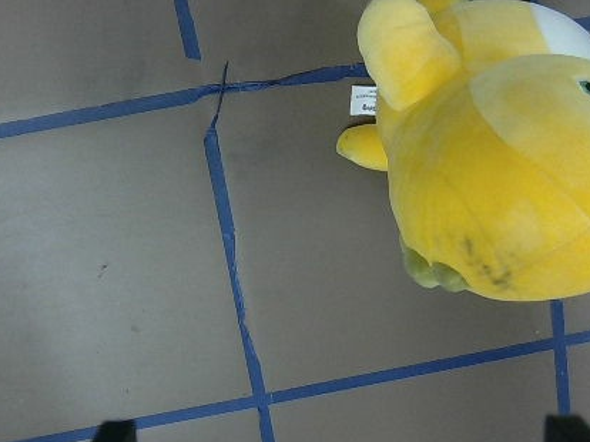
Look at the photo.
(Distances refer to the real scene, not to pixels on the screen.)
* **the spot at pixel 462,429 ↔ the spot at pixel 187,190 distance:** 29 centimetres
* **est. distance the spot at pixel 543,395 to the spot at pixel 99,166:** 38 centimetres
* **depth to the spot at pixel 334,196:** 48 centimetres
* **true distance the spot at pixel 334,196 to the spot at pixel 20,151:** 22 centimetres
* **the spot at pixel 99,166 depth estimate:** 46 centimetres
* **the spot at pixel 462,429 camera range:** 53 centimetres
